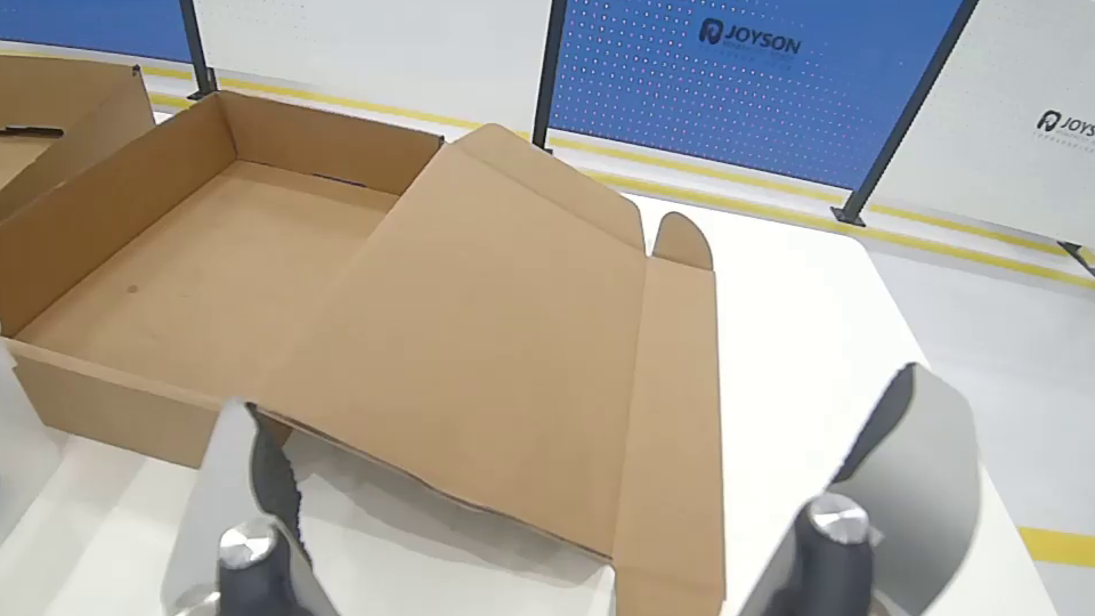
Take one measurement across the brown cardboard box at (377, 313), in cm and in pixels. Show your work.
Real size ≈ 48.3 cm
Edges: (49, 192), (718, 439)
Size in pixels = √((718 − 49)² + (439 − 192)²) = 713 px
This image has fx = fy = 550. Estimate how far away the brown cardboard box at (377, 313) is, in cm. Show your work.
Distance = focal length × real size / size in pixels = 550 × 48.3 / 713 = 37.3 cm
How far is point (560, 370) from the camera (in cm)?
35.7
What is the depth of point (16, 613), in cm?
23.5
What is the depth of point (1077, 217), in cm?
237.8
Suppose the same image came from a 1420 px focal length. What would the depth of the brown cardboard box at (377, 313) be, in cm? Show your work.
Distance = focal length × real size / size in pixels = 1420 × 48.3 / 713 = 96.2 cm
